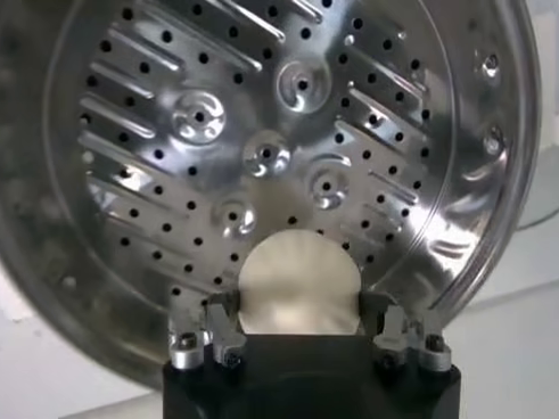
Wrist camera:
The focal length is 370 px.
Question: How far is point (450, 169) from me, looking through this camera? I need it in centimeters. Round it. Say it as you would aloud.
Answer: twenty-eight centimetres

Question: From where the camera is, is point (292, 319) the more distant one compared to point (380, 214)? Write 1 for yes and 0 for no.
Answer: 0

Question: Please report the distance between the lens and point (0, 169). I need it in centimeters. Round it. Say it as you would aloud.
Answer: nineteen centimetres

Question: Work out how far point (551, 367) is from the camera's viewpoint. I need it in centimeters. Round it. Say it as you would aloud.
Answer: forty-one centimetres

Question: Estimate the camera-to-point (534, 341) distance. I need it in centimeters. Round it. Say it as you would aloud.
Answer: forty-five centimetres

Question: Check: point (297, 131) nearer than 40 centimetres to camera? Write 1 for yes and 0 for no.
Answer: 1

